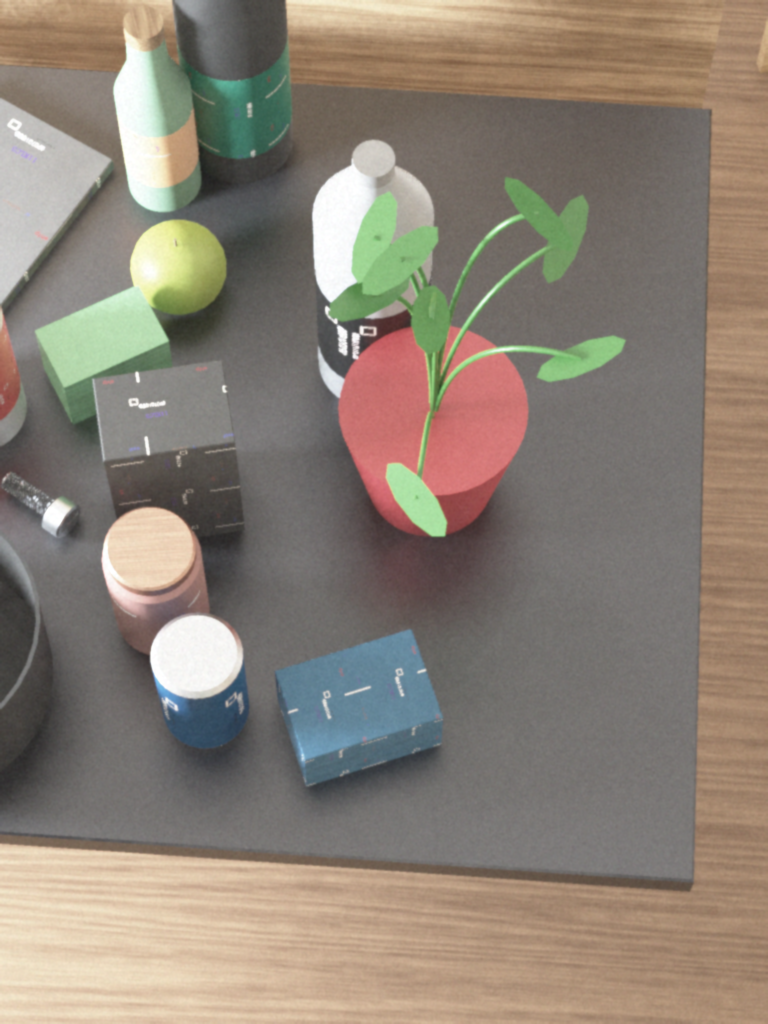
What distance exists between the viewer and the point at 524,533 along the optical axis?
80.83 inches

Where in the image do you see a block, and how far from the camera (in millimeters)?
[101, 348], 2041 millimeters

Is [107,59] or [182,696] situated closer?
[182,696]

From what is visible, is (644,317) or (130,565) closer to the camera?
(130,565)

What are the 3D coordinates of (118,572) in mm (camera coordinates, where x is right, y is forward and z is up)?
(-192, 1891, -44)

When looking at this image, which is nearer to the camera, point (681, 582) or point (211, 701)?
point (211, 701)

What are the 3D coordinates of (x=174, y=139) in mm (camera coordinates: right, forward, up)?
(-166, 2072, 295)

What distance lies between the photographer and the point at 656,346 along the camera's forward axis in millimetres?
2119

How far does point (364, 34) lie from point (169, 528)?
0.642 metres

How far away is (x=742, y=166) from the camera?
2.980 m

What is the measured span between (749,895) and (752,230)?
2.528ft

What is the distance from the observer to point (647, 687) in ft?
6.569

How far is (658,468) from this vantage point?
2.076 metres

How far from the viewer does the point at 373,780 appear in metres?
1.972

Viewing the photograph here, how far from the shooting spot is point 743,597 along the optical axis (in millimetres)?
2769

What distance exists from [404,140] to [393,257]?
1.633ft

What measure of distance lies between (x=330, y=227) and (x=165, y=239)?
0.789ft

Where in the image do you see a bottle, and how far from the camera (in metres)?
(156, 117), 2.037 metres

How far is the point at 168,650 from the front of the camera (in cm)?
188.2
